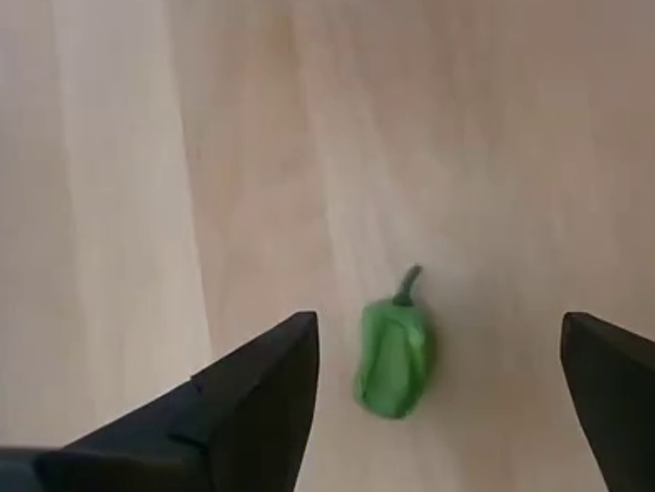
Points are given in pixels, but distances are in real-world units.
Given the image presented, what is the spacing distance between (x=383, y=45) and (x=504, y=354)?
0.375 ft

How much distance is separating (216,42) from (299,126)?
0.154 ft

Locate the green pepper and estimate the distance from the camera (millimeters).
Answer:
(396, 355), 154 millimeters

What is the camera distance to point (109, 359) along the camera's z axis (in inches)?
7.87

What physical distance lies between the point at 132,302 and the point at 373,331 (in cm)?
9.3

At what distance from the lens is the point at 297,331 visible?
0.096 m

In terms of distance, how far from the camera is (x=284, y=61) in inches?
7.78

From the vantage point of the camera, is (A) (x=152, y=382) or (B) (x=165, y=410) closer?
(B) (x=165, y=410)

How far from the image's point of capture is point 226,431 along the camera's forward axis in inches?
2.61

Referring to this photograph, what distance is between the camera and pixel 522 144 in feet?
0.567

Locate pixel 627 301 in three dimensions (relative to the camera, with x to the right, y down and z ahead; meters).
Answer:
(0.095, 0.018, 0.158)

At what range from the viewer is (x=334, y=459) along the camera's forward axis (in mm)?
176

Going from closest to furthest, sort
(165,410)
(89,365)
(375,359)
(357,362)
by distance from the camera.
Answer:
(165,410) → (375,359) → (357,362) → (89,365)

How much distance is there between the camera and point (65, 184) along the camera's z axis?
214mm

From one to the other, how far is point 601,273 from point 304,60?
126mm

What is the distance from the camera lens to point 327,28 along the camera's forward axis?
0.195 meters

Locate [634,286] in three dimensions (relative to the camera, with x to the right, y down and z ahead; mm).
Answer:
(97, 13, 158)

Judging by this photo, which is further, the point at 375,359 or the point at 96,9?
the point at 96,9
